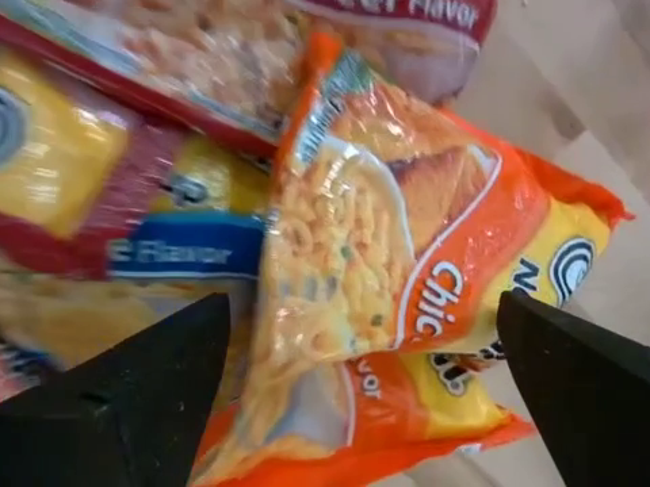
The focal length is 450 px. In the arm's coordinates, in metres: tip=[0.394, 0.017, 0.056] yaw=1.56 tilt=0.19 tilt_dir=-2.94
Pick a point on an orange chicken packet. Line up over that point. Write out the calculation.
Orange chicken packet: at (404, 271)
Going straight down, the gripper lands at: (376, 318)
Offset right in the picture ≈ 0.006 m
Offset up in the picture ≈ 0.012 m
Picture right, in the arm's axes = (cos(yaw), sin(yaw)) = (cos(1.56), sin(1.56)) = (0.011, 1.000)
Picture up, in the arm's axes = (-sin(yaw), cos(yaw)) = (-1.000, 0.011)
Move = offset right × picture right + offset up × picture up = 0.006 × (0.011, 1.000) + 0.012 × (-1.000, 0.011) = (-0.012, 0.006) m
Target = tip + move = (0.394, 0.017) + (-0.012, 0.006) = (0.382, 0.023) m
Distance to move = √((-0.012)² + 0.006²) = 0.013 m
Already lined up (within 0.02 m)? 0.013 < 0.02, so yes
